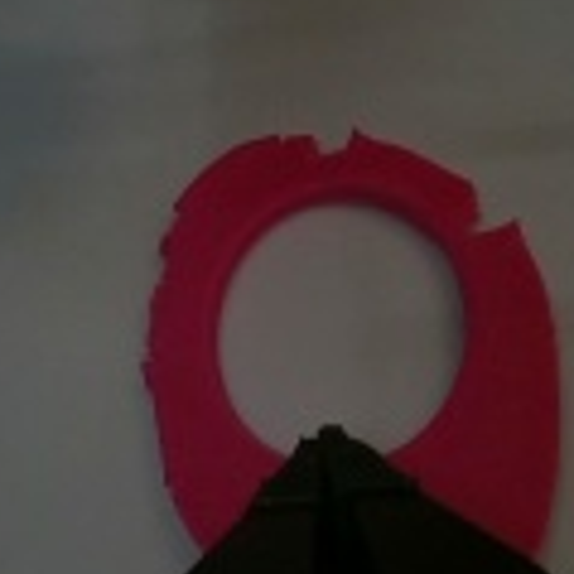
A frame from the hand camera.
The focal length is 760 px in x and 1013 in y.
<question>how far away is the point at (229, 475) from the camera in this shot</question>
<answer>The point at (229, 475) sits about 5.8 in away.</answer>
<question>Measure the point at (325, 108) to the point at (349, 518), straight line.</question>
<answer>Just about 3.9 in.</answer>
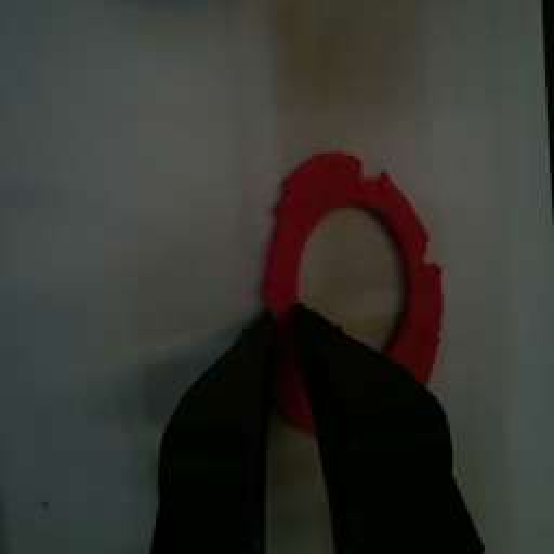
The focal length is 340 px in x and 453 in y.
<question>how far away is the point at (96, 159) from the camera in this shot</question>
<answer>The point at (96, 159) sits about 5.0 in away.</answer>
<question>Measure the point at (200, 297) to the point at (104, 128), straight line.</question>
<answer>Just about 2.3 in.</answer>
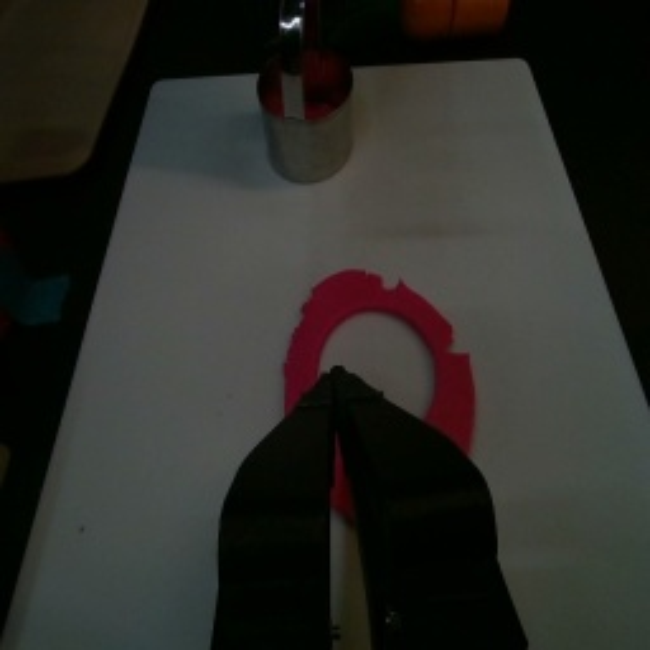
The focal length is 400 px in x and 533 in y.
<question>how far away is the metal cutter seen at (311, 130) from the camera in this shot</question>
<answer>The metal cutter seen at (311, 130) sits about 9.3 in away.</answer>
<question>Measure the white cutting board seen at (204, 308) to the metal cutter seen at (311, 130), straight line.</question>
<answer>Just about 4.0 in.</answer>
